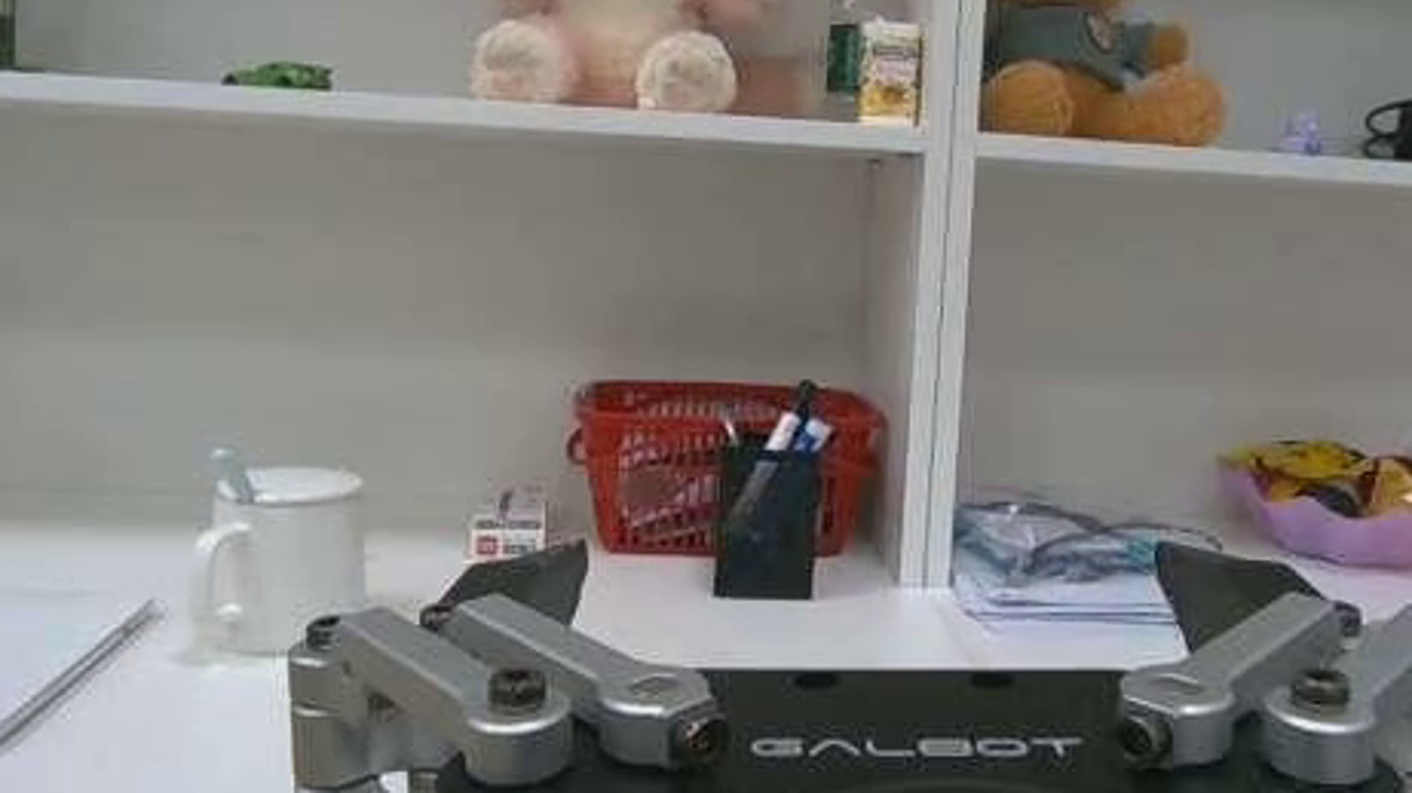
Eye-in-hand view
**Before the grasp: does the white mug fit within a 56 mm grip aperture?
A. Yes B. No**
B

**In this image, which is closer: the white mug or the tiny green toy car?
A. the white mug B. the tiny green toy car**
A

**Checking: how far is the black holder from my camera right now?
A. 1268 mm B. 2750 mm C. 861 mm D. 1867 mm**
C

